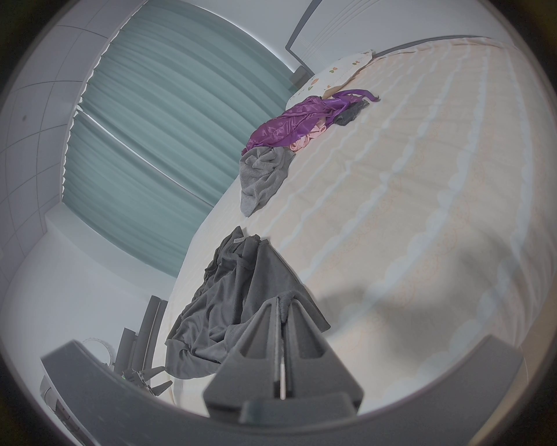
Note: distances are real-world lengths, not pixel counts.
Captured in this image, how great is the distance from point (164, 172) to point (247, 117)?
108.0 centimetres

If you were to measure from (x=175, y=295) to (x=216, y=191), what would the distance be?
1180 mm

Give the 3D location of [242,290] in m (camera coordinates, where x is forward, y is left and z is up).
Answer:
(0.251, 0.065, -0.121)

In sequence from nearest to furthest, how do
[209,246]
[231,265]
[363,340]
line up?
[363,340] < [231,265] < [209,246]

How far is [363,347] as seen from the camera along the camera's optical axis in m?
0.09

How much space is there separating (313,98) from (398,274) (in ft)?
1.63

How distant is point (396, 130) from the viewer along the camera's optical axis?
17.7cm

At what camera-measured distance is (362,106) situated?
0.29m

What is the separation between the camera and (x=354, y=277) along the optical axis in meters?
0.13

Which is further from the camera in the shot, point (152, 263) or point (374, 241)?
point (152, 263)

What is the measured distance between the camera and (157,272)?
2067mm

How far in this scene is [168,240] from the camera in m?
1.85

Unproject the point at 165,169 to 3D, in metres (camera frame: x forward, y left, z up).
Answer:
(1.371, 1.249, 0.594)

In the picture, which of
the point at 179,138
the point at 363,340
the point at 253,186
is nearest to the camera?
the point at 363,340

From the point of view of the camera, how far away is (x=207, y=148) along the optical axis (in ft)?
4.50

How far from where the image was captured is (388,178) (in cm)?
15.6

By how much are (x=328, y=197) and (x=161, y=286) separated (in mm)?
2896

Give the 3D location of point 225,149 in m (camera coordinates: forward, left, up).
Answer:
(1.423, 0.548, 0.760)

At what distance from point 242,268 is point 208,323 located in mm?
169

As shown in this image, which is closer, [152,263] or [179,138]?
[179,138]

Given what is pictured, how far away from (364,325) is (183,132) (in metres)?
1.83

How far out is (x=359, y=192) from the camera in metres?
0.18

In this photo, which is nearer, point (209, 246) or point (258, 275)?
point (258, 275)
